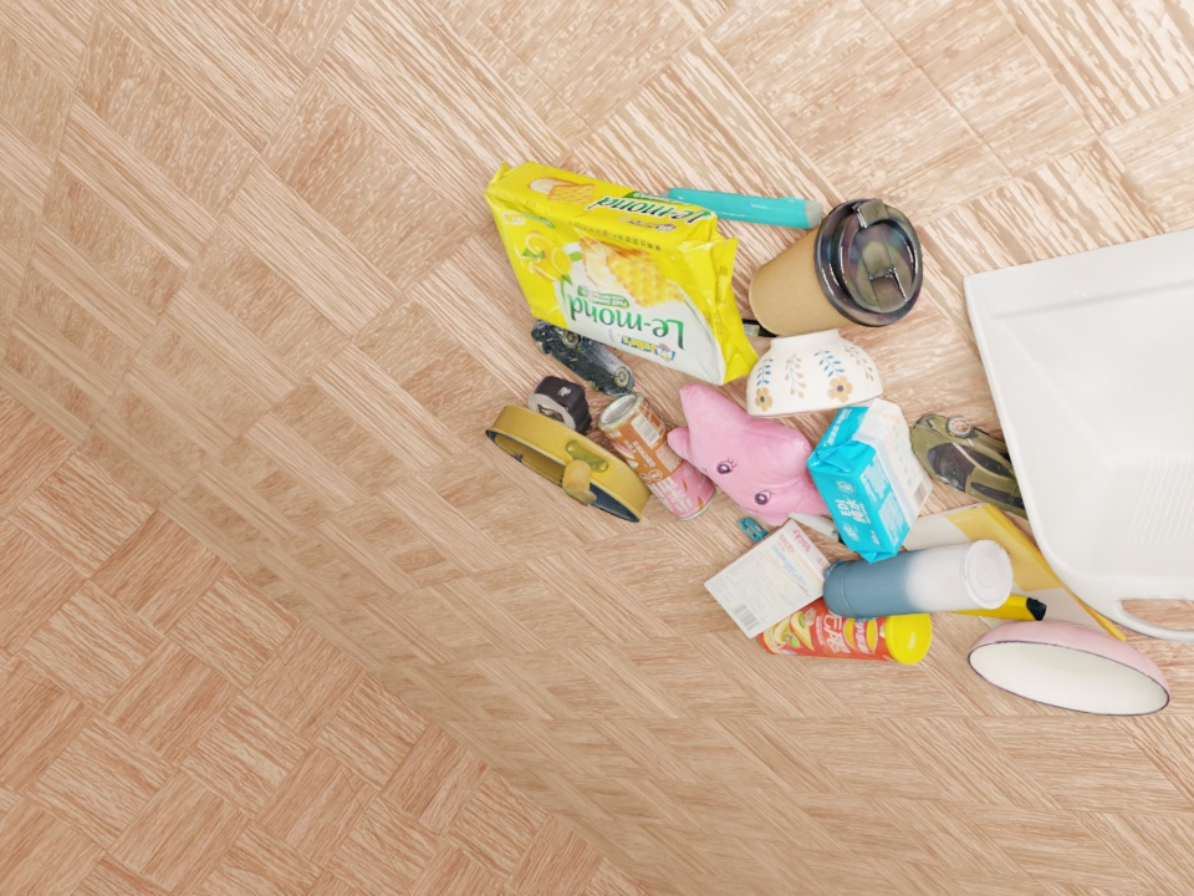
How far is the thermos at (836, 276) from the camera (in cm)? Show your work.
Opposite edges: (751, 278), (923, 278)
Real size across the line of sight ≈ 12.9 cm
Size in pixels = 923 − 751 = 172 px
Focal length ≈ 1140 px
Depth = focal length × real size / size in pixels = 1140 × 12.9 / 172 = 85.5 cm
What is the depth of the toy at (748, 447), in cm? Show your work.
Opposite edges: (682, 426), (828, 515)
Real size across the line of sight ≈ 16.3 cm
Size in pixels = √((828 − 682)² + (515 − 426)²) = 171 px
Depth = focal length × real size / size in pixels = 1140 × 16.3 / 171 = 108.7 cm
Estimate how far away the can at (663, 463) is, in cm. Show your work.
Opposite edges: (613, 400), (701, 513)
Real size across the line of sight ≈ 15.2 cm
Size in pixels = √((701 − 613)² + (513 − 400)²) = 143 px
Depth = focal length × real size / size in pixels = 1140 × 15.2 / 143 = 121.2 cm
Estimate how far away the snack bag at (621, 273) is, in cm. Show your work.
Opposite edges: (498, 169), (750, 369)
Real size across the line of sight ≈ 27.3 cm
Size in pixels = √((750 − 498)² + (369 − 169)²) = 322 px
Depth = focal length × real size / size in pixels = 1140 × 27.3 / 322 = 96.7 cm
